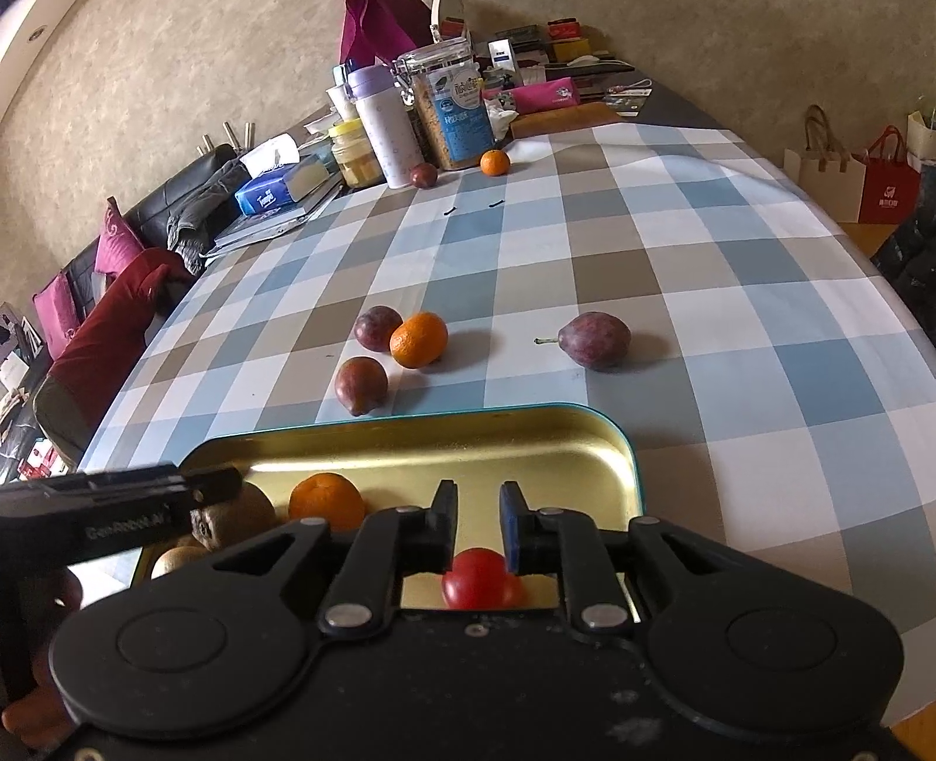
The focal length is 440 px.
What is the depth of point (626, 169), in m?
0.44
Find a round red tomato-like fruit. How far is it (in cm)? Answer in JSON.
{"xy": [480, 586], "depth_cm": 16.4}
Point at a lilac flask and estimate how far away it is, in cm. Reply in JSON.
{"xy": [386, 138], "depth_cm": 52.5}
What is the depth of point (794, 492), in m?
0.17
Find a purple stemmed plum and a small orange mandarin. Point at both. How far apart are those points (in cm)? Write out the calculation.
Purple stemmed plum: at (594, 341), depth: about 24.1 cm
Small orange mandarin: at (326, 501), depth: about 20.8 cm
Difference in the image plane: about 16.6 cm
Depth difference = 24.1 - 20.8 = 3.3 cm
Distance = sqrt(difference in the image plane^2 + depth difference^2) = sqrt(16.6^2 + 3.3^2) = 16.9 cm
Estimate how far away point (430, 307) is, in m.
0.35
